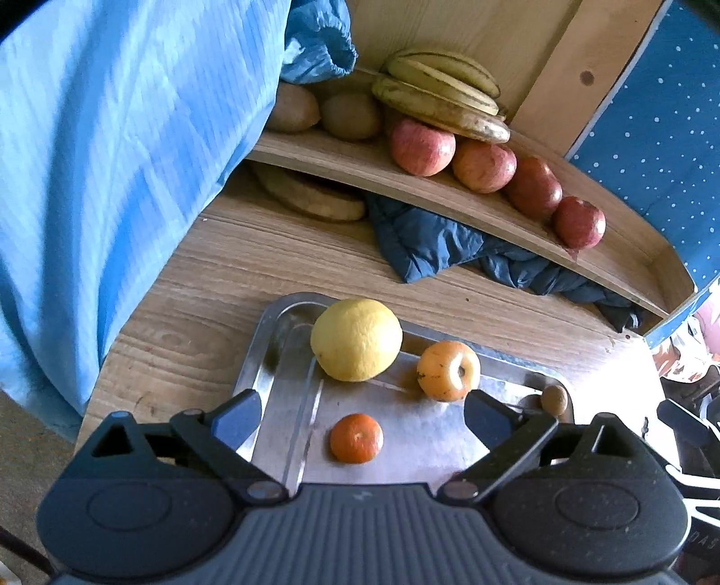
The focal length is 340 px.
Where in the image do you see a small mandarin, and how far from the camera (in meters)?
(357, 438), 0.188 meters

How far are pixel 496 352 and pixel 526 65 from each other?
1.004 feet

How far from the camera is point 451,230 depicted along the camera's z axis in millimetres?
300

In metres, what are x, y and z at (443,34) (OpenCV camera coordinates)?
(0.081, -0.278, 0.243)

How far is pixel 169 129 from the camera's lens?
0.169 m

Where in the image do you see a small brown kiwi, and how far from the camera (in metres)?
(554, 399), 0.266 metres

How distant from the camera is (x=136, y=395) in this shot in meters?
0.173

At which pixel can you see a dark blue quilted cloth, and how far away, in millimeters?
[450,243], 308 millimeters

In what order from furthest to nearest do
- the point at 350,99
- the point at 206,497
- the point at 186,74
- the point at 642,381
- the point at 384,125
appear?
the point at 642,381 > the point at 384,125 > the point at 350,99 > the point at 186,74 > the point at 206,497

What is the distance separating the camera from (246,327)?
22.8 centimetres

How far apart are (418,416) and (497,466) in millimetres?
170

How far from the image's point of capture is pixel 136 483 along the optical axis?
0.052 m

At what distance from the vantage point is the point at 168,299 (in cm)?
21.7

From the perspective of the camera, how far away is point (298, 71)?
0.744 ft

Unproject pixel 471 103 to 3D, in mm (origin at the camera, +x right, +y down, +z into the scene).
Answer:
(98, -189, 250)

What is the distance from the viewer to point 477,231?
1.016ft

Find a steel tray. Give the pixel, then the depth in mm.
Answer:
(405, 431), 222 mm

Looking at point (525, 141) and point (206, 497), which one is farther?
point (525, 141)

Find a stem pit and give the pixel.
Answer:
[461, 370]

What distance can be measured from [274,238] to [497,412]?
0.790 feet

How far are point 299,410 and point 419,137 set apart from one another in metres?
0.233

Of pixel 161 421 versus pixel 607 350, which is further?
pixel 607 350

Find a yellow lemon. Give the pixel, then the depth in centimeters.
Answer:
(357, 340), 20.2 centimeters
